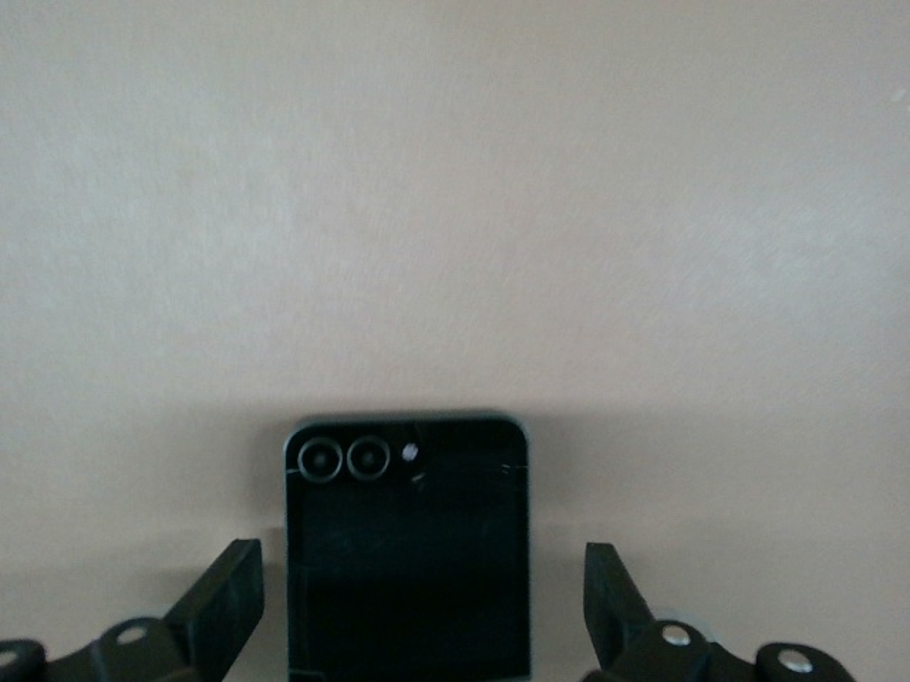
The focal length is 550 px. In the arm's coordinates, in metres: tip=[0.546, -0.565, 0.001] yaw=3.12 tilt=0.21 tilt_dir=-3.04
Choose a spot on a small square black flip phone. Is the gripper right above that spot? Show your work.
Small square black flip phone: pixel (408, 556)
Going straight down, the gripper lands at: (424, 555)
Error right in the picture ≈ -0.004 m
Error up in the picture ≈ 0.001 m
Picture right, in the arm's axes = (cos(yaw), sin(yaw)) = (cos(3.12), sin(3.12)) = (-1.000, 0.022)
Picture up, in the arm's axes = (-sin(yaw), cos(yaw)) = (-0.022, -1.000)
Move = error right * picture right + error up * picture up = -0.004 * (-1.000, 0.022) + 0.001 * (-0.022, -1.000) = (0.004, -0.001) m
Target = tip + move = (0.546, -0.565) + (0.004, -0.001) = (0.550, -0.566) m
Distance to move = sqrt(0.004^2 + (-0.001)^2) = 0.004 m
Lined up (within 0.02 m)? 0.004 < 0.02, so yes
